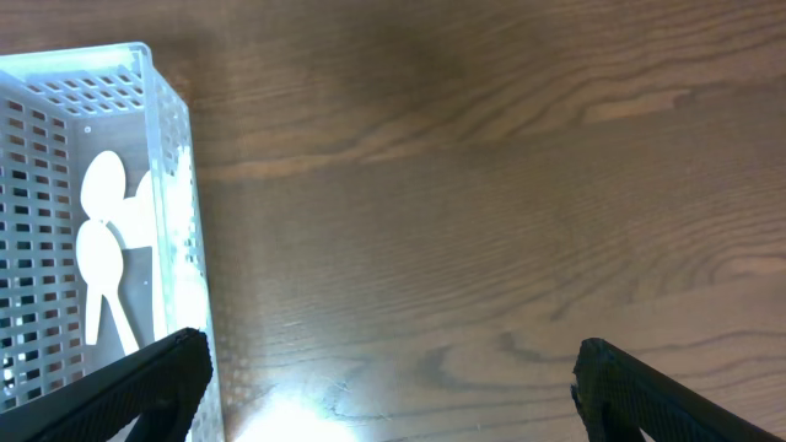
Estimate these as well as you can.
fingertips to the white spoon at pixel (x=102, y=194) along approach axis:
25.4 centimetres
end effector lateral offset to the white spoon at pixel (x=102, y=194):
25.6 centimetres to the left
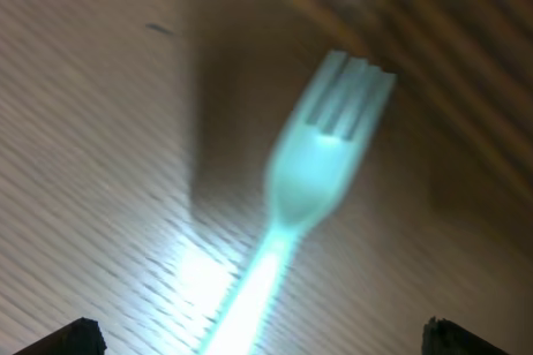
fingertips to the fork along approach axis:
5.4 centimetres
end effector lateral offset to the fork:
2.4 centimetres to the right
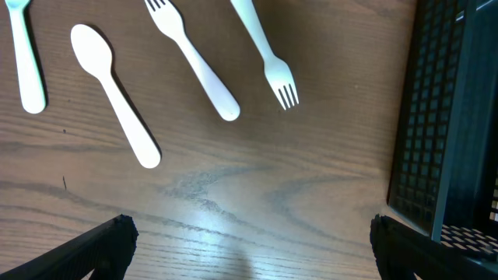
fingertips to the black basket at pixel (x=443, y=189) along approach axis:
9.1 centimetres
end effector lateral offset to the black basket:
15.3 centimetres to the right
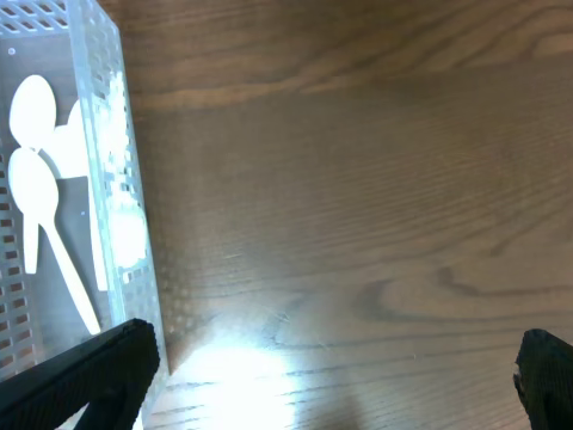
fingertips to the white spoon at pixel (x=34, y=103) along approach axis:
26.2 centimetres
end effector lateral offset to the white spoon at pixel (x=34, y=103):
25.8 centimetres to the left
